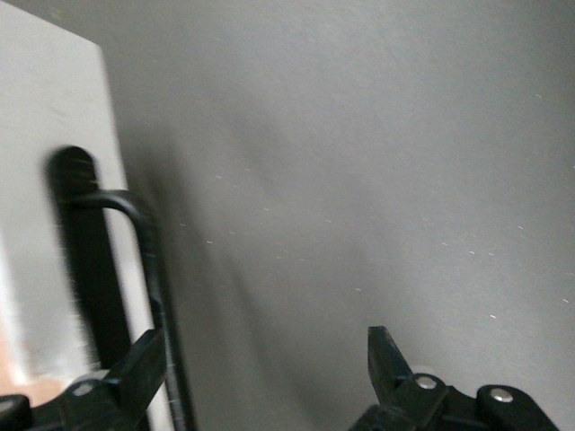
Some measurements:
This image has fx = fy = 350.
Going by depth from the camera, is the spot at pixel (559, 275) the nearer one relative to the black bar handle at (148, 260)?
[A] Yes
[B] No
Answer:
[B]
Is it the spot at pixel (326, 110) or the spot at pixel (431, 408) that's farther from the camera?
[A] the spot at pixel (431, 408)
[B] the spot at pixel (326, 110)
Answer:
[B]
Distance of the spot at pixel (551, 69) from the lens?
[A] 0.155 m
[B] 0.094 m
[C] 0.255 m
Answer:
[C]
